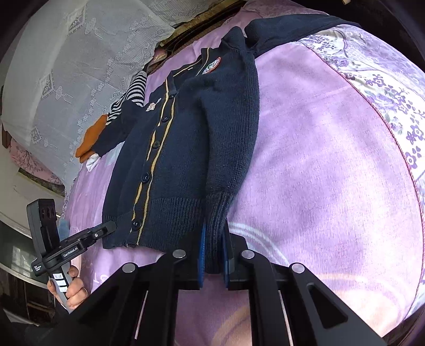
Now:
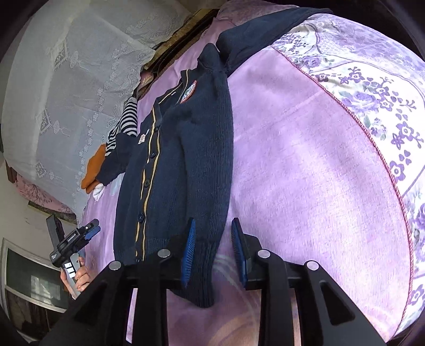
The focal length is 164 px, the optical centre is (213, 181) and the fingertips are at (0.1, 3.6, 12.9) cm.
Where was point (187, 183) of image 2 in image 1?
[209, 140]
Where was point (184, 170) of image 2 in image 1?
[204, 131]
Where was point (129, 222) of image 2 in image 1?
[127, 189]
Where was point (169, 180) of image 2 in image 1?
[184, 142]
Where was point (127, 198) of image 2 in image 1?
[126, 165]
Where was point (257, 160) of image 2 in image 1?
[289, 132]
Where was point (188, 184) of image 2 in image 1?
[210, 140]
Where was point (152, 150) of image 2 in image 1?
[165, 115]
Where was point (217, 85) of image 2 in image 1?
[245, 61]
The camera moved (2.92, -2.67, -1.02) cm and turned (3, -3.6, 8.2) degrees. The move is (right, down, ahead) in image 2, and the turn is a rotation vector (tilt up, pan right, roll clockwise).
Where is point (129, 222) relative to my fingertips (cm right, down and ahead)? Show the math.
Match in image 1: (127, 189)
Lens distortion: too large to triangulate
Depth ≈ 24.4 cm
Right of the camera ≈ -14.2 cm
Down from the camera ≈ 6.9 cm
Offset = (right, down, depth) - fingertips = (-14.2, 6.9, 24.4) - (0.1, 3.6, 12.9) = (-14.3, 3.3, 11.5) cm
Between the fingers? no
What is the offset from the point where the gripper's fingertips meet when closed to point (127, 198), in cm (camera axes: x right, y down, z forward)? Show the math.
Match in image 1: (126, 165)
Lens distortion: too large to triangulate
Depth ≈ 29.0 cm
Right of the camera ≈ -17.1 cm
Down from the camera ≈ 3.3 cm
Offset = (right, down, depth) - fingertips = (-17.1, 3.3, 29.0) - (0.1, 3.6, 12.9) = (-17.2, -0.3, 16.1) cm
Between the fingers? no
